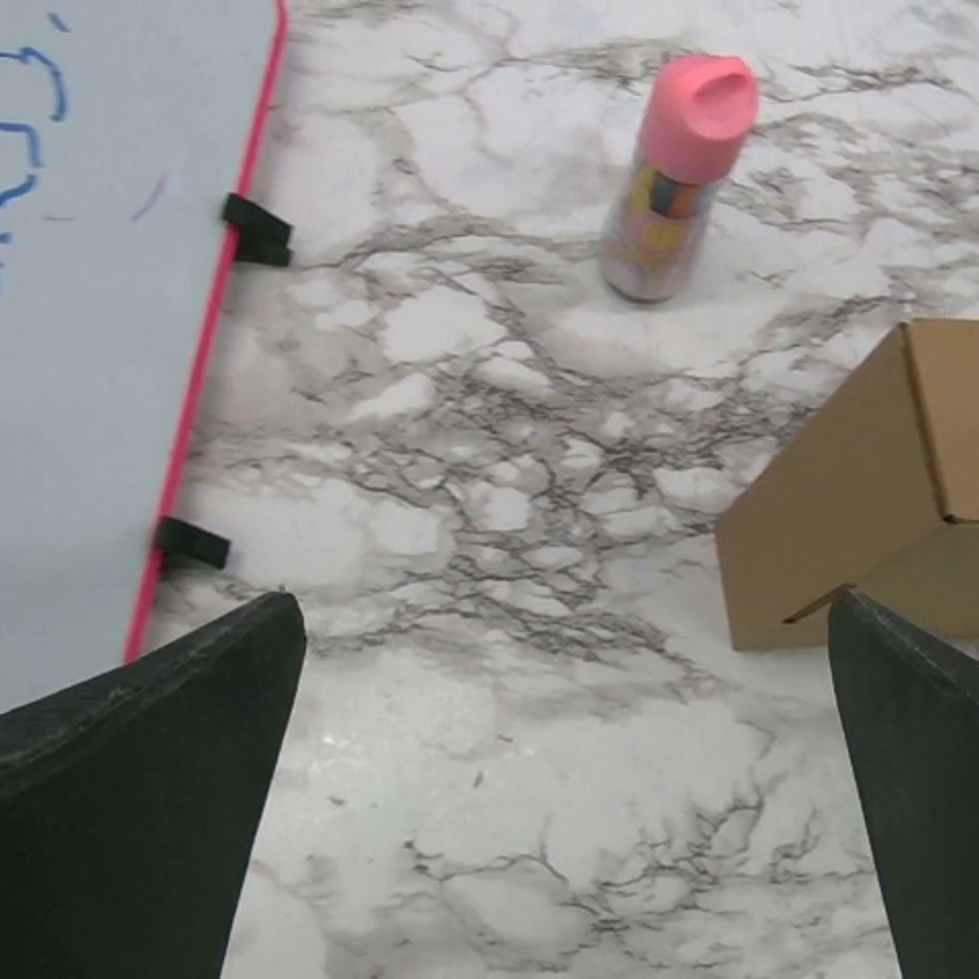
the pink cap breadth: 1.6 inches
